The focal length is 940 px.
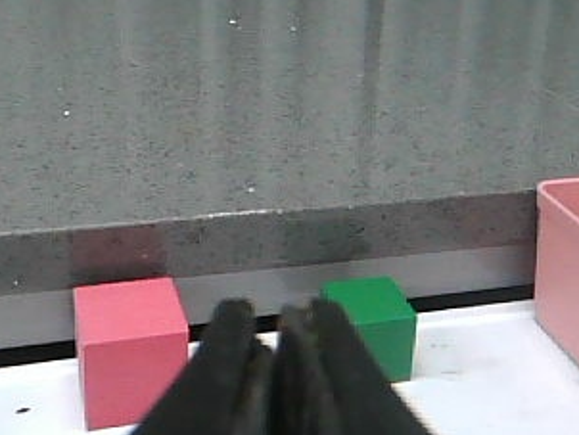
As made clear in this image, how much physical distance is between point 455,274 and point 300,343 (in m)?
0.57

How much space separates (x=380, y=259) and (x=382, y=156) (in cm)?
9.0

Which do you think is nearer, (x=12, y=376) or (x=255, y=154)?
(x=12, y=376)

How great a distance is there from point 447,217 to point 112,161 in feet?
0.77

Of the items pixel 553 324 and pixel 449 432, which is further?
pixel 553 324

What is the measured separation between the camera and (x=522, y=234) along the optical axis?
0.67 meters

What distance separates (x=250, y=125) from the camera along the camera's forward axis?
0.73 meters

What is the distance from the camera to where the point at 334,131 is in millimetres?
729

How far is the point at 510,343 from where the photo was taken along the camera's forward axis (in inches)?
25.22

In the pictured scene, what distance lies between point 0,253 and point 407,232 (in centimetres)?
26.2

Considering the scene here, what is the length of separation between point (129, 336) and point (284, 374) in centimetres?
42.6

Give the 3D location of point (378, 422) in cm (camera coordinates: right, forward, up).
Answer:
(0.8, 9.0, -1.9)

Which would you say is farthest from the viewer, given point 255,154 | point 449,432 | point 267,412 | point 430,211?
point 255,154

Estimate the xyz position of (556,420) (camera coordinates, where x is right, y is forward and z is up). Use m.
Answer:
(0.159, 0.571, -0.120)

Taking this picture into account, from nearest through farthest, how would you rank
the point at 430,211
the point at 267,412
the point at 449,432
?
the point at 267,412 < the point at 449,432 < the point at 430,211

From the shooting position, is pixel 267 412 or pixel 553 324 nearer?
pixel 267 412

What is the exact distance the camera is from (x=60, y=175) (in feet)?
2.06

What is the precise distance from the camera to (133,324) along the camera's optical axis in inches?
21.13

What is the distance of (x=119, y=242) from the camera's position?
579 millimetres

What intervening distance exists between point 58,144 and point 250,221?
0.17m

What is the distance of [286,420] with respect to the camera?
11.0cm

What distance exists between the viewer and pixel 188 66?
0.85 metres

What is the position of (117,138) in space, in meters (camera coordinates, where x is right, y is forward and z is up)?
(-0.126, 0.690, 0.058)
